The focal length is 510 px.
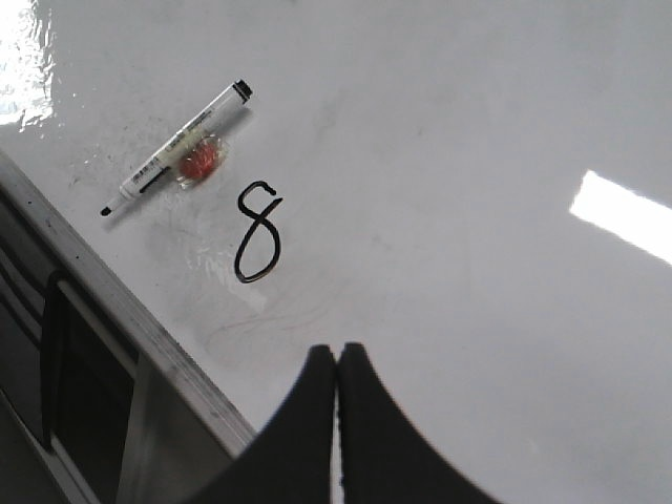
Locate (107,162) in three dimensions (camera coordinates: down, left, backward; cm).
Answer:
(-6.2, 18.4, -41.0)

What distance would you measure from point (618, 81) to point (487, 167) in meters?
0.09

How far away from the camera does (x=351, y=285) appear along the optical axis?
0.31 meters

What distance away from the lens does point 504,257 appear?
291 mm

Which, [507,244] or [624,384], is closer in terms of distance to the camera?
[624,384]

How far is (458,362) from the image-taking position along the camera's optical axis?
278 millimetres

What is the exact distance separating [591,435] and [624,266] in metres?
0.09

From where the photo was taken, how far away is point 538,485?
0.815ft

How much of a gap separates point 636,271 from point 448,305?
97 mm

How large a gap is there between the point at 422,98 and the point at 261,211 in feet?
0.43

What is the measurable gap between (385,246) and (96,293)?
0.673ft

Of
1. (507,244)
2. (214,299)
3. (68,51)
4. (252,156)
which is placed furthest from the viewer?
(68,51)

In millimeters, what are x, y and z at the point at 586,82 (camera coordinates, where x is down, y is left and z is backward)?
(-96, -149, -313)

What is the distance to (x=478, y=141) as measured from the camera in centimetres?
32.1

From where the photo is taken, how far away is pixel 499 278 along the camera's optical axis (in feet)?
0.94

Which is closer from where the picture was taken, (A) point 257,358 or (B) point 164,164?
(A) point 257,358

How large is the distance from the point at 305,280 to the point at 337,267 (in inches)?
0.89

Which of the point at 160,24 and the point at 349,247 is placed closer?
the point at 349,247

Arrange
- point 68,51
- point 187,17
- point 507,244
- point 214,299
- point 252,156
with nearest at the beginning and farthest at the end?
point 507,244
point 214,299
point 252,156
point 187,17
point 68,51

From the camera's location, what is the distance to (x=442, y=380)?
10.93 inches

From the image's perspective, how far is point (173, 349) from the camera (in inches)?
13.01

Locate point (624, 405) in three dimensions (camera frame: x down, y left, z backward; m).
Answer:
(0.079, -0.136, -0.249)

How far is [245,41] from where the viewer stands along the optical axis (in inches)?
16.23
